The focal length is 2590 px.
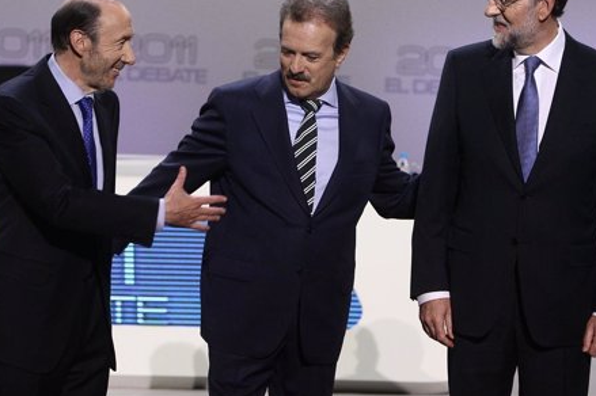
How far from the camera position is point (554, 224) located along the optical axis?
5.31 m

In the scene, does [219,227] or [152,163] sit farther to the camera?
[152,163]

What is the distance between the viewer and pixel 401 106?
48.6 ft

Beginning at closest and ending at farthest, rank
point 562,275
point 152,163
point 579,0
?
point 562,275, point 152,163, point 579,0

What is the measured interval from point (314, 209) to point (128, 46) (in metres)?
0.55

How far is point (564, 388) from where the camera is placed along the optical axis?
5334 millimetres

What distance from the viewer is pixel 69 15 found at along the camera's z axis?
559 cm

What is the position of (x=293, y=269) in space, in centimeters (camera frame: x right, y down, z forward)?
(-1, 16, 572)

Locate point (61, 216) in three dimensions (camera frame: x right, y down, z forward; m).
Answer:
(-0.50, 0.04, 5.43)

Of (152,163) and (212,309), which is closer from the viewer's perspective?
(212,309)

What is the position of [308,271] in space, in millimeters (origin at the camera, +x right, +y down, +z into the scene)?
(24, 164, 5757)

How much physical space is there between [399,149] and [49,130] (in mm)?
9557

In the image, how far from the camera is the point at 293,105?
19.2ft

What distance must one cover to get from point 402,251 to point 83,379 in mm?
2543

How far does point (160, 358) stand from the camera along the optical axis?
8.09 m

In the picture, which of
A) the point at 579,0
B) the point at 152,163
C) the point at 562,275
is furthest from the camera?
the point at 579,0

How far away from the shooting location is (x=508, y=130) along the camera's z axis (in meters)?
5.31

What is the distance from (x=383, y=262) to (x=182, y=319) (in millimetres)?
656

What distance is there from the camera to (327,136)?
585 cm

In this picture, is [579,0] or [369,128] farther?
[579,0]

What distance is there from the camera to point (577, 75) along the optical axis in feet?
17.6

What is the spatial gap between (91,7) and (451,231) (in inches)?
36.0

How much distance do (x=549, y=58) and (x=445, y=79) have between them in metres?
0.25
